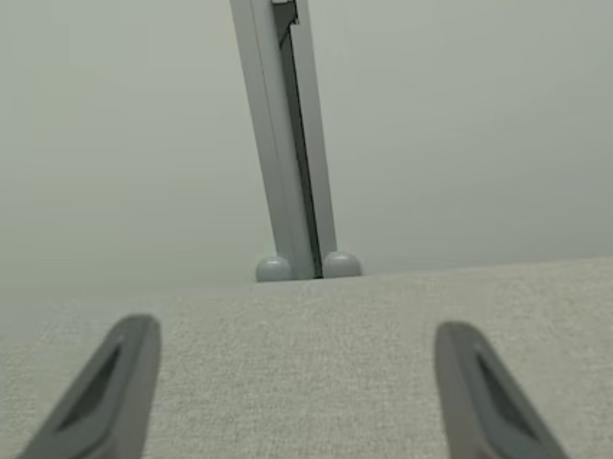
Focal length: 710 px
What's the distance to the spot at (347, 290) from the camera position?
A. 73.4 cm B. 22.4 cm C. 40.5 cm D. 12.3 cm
C. 40.5 cm

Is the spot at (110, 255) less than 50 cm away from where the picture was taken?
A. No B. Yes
A. No

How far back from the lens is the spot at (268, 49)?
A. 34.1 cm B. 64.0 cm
B. 64.0 cm

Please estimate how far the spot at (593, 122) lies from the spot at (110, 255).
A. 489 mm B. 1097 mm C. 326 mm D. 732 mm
A. 489 mm

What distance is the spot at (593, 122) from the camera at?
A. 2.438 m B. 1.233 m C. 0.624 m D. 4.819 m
C. 0.624 m

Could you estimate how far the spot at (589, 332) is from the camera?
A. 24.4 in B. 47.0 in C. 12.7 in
C. 12.7 in

